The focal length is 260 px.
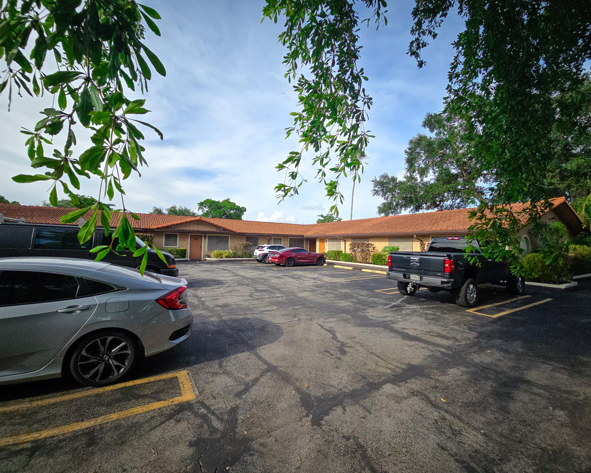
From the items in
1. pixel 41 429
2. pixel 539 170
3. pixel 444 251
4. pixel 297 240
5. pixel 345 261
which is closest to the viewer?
pixel 41 429

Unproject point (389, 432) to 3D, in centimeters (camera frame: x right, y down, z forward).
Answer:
(91, 189, 256)

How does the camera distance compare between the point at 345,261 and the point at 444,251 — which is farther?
the point at 345,261

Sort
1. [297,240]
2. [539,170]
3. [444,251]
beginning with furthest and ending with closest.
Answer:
[297,240] → [444,251] → [539,170]

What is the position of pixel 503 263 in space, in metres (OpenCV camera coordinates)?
(6.93, 0.90, 8.83)

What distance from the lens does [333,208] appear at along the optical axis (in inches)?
139

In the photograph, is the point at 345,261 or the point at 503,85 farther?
the point at 345,261

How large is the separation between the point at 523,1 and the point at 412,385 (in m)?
6.05

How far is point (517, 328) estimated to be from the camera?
592 centimetres

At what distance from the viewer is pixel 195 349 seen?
14.4ft

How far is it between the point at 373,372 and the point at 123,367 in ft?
10.8

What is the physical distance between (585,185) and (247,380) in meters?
26.6

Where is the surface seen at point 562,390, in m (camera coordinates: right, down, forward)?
(3.46, 1.99, 3.43)

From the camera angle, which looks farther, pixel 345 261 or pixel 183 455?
pixel 345 261

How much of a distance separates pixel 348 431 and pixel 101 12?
4.31 metres

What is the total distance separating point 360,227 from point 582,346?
881 inches

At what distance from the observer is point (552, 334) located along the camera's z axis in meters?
5.55

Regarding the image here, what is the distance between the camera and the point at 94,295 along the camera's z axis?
3.25 metres

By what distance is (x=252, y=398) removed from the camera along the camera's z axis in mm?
3078

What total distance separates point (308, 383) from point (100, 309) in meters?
2.72

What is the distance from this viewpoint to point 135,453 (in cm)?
225

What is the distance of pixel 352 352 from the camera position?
4383 mm

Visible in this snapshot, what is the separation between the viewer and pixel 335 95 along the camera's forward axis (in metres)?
3.68
